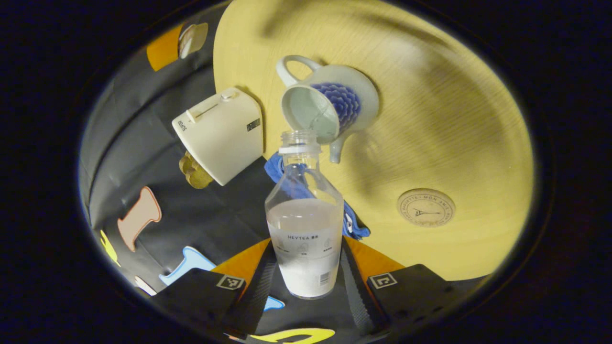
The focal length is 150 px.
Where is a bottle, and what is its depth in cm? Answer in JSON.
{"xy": [304, 202], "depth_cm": 9.6}
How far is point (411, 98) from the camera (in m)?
0.107
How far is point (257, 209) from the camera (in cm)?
41.4
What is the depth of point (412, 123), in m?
0.125
